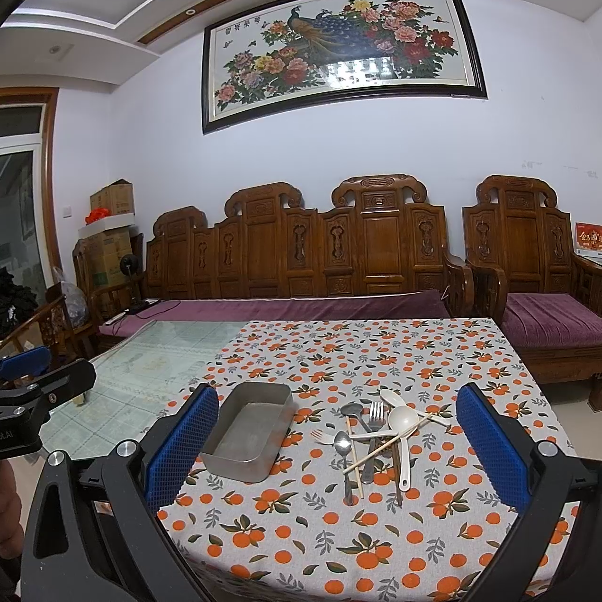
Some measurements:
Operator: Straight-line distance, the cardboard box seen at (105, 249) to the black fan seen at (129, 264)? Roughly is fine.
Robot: 10 inches
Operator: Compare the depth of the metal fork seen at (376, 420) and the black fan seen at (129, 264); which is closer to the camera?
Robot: the metal fork
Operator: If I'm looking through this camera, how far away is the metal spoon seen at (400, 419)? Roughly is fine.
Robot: 19 inches
